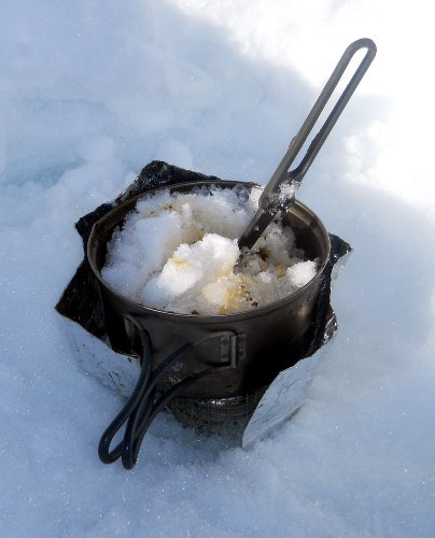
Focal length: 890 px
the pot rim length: 11.9 centimetres
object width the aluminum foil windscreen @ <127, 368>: 14.5 centimetres
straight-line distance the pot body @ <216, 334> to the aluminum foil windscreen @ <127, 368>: 5.6 centimetres
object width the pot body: 11.4 centimetres
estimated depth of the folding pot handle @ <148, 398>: 43.4 centimetres
